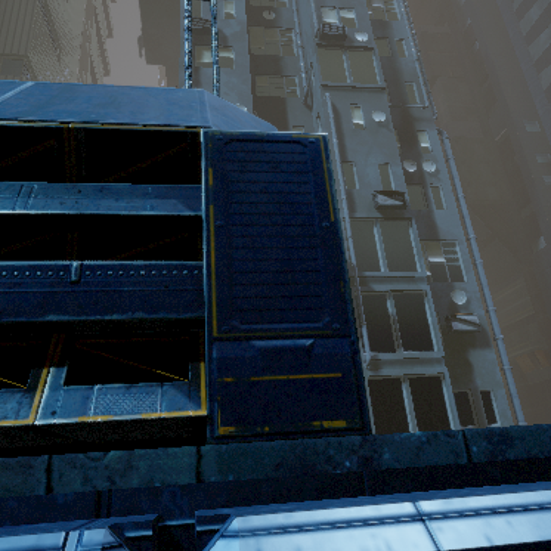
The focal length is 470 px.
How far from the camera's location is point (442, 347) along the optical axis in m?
16.5

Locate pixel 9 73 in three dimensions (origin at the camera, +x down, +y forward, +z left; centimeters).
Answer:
(-1105, 2522, 1450)

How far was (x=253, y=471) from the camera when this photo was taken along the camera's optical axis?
1.39 meters

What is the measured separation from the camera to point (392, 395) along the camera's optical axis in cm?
1586

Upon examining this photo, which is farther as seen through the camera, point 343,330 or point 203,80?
point 203,80

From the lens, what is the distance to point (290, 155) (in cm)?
187

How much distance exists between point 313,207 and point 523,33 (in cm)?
4676

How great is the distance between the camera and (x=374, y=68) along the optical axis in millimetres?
21645

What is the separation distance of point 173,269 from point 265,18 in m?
25.7

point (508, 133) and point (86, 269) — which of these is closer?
point (86, 269)

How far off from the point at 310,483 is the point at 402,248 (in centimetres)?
1745

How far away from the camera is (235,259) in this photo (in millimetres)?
1655

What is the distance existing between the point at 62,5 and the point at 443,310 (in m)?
32.8

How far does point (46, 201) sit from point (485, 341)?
19440 mm

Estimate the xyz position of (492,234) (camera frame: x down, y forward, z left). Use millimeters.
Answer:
(-3104, 35405, -16054)

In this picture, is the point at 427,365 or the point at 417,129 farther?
the point at 417,129

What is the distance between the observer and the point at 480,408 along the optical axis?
17598 mm

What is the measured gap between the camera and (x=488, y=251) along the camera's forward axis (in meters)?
36.6

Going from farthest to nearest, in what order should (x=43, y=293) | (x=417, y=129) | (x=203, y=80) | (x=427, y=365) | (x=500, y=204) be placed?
(x=500, y=204) > (x=417, y=129) > (x=203, y=80) > (x=427, y=365) > (x=43, y=293)

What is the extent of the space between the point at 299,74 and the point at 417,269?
11367 millimetres

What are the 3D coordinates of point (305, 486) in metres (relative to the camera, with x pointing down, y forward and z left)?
(0.62, 1.40, -0.09)

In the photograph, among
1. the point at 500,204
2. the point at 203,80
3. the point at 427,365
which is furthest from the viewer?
the point at 500,204

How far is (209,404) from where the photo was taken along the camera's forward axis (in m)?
1.45
